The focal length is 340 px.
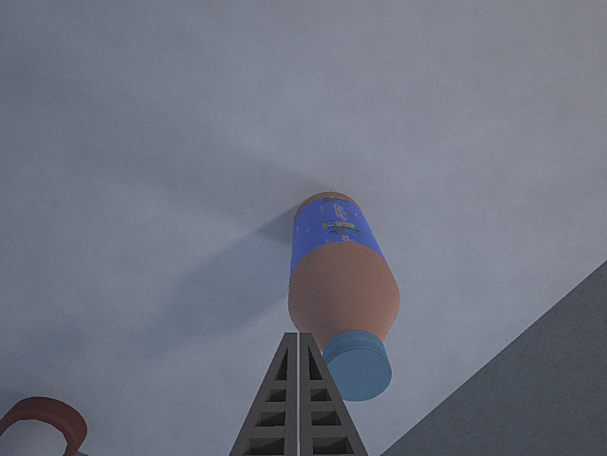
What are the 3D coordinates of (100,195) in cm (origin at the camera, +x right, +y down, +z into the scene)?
(-18.2, -2.9, 30.7)

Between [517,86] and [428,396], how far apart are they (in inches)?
13.12

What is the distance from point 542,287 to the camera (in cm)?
34.4

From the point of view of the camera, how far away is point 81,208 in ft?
1.024

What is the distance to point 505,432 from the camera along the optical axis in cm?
171.3

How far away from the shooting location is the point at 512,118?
0.284 m

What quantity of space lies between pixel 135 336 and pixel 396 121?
0.338m

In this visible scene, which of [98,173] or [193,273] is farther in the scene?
[193,273]

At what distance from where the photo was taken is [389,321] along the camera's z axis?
0.603 ft

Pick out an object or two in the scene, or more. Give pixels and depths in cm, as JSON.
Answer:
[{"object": "bottle", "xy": [342, 293], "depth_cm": 17.6}]

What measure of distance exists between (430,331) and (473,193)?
15.2cm

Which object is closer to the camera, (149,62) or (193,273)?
(149,62)

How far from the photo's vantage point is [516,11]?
10.06 inches

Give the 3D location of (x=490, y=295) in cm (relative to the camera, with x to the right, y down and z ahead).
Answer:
(19.0, 6.9, 34.8)

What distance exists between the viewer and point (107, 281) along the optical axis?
341 millimetres

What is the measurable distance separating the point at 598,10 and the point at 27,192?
485 mm

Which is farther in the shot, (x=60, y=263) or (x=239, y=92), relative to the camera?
(x=60, y=263)

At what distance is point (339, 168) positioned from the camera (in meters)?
0.299
